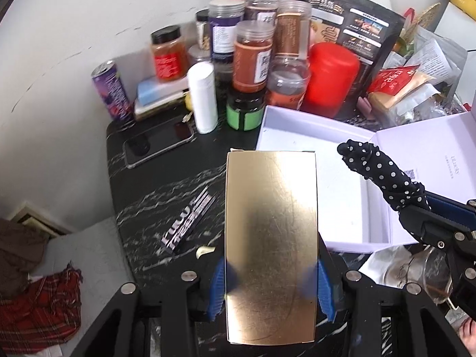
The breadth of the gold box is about 1.7 inches.
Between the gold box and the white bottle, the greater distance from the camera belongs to the white bottle.
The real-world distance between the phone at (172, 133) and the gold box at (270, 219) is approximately 13.9 inches.
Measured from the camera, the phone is 14.6 inches away.
